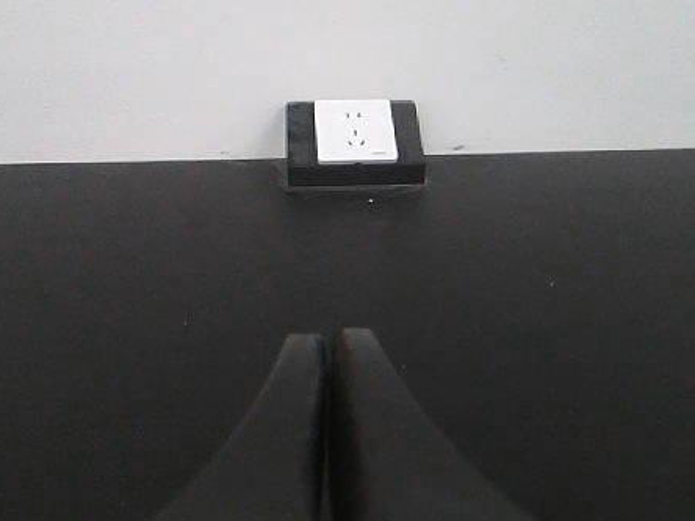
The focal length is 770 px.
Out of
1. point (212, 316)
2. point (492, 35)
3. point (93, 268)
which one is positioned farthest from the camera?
point (492, 35)

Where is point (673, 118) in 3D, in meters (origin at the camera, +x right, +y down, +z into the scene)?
(0.383, -0.168, 0.909)

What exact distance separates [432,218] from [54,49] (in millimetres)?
439

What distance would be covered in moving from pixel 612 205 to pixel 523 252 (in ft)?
0.50

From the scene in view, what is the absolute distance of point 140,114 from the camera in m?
0.84

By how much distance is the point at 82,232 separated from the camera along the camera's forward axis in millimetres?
703

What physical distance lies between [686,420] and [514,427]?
0.11 m

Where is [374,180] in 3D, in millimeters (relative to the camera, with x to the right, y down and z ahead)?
(29, -84, 805)

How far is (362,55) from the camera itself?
0.84 m

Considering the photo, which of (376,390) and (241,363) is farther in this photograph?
(241,363)

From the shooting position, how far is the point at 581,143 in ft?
2.99

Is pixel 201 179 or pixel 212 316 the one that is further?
pixel 201 179

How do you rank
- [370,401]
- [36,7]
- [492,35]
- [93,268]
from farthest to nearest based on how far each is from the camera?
1. [492,35]
2. [36,7]
3. [93,268]
4. [370,401]

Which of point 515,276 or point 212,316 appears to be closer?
point 212,316

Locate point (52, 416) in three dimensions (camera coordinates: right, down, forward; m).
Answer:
(-0.180, 0.095, 0.480)

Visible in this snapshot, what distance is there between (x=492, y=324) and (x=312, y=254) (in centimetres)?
17.3

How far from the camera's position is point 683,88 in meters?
0.89

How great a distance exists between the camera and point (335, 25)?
2.680 ft

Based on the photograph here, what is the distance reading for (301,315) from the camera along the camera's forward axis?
0.59 metres

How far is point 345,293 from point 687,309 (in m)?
0.26

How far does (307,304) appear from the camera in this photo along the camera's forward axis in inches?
23.65

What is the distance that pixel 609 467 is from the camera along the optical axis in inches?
17.84

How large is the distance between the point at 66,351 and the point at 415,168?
408 mm
